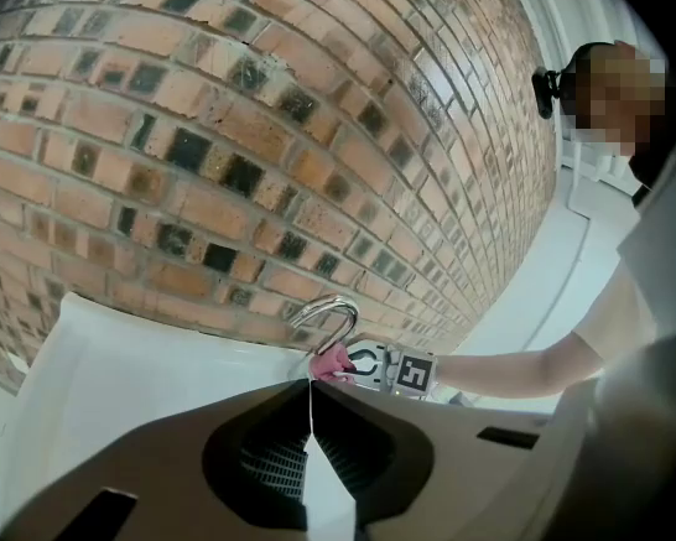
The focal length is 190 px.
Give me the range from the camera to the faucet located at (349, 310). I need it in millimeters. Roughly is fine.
Approx. 323 mm.
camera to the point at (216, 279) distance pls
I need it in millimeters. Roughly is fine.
Approx. 265 mm.
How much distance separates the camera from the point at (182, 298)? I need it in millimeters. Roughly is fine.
Approx. 250 mm.
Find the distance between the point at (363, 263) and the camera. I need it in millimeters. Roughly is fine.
Approx. 390 mm.
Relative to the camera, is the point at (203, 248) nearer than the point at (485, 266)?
Yes.
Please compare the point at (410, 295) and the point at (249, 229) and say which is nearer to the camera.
The point at (249, 229).
